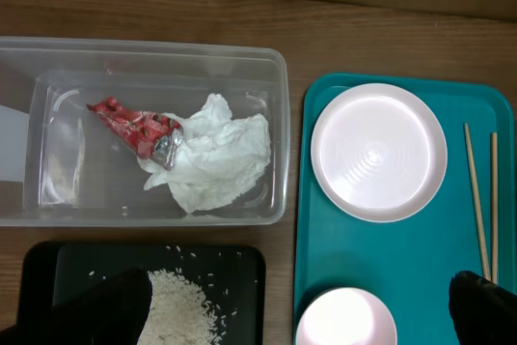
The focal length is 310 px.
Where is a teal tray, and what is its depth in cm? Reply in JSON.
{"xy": [398, 259], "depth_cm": 42.5}
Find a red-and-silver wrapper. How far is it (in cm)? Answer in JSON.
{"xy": [149, 131], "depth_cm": 35.6}
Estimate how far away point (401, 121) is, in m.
0.440
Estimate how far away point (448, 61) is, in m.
0.465
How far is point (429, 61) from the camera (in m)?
0.461
